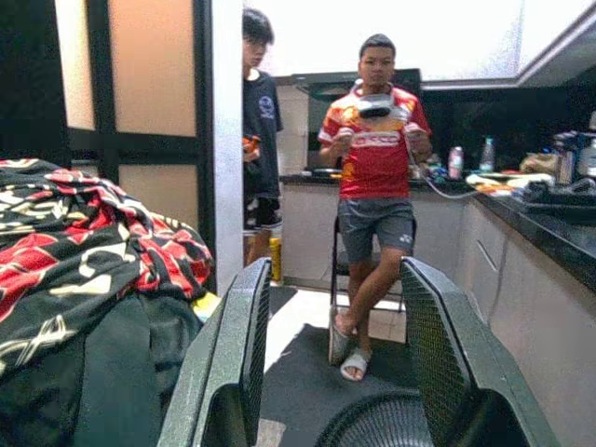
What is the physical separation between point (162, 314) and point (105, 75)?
0.802m

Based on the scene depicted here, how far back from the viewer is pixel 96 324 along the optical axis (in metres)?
0.296

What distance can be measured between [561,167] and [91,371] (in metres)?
1.839

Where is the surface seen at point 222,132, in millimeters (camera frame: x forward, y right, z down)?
(1389, -276, -317)

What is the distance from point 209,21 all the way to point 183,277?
1142 millimetres

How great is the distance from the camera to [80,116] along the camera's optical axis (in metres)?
0.895

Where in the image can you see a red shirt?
[375,149]

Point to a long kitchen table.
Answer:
[549, 213]

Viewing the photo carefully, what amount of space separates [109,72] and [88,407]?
2.943 feet

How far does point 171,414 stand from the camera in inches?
2.61

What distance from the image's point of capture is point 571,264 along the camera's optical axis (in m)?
0.612

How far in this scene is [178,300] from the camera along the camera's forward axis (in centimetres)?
37.5

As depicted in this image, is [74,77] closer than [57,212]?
No

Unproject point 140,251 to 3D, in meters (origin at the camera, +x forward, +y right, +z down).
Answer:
(0.382, -0.159, 0.033)

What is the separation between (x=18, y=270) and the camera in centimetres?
29.9

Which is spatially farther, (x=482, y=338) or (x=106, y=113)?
(x=106, y=113)

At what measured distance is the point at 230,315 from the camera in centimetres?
8.3

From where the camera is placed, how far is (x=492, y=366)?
0.070 m

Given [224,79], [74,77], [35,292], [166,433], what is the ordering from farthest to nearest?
[224,79] > [74,77] > [35,292] > [166,433]
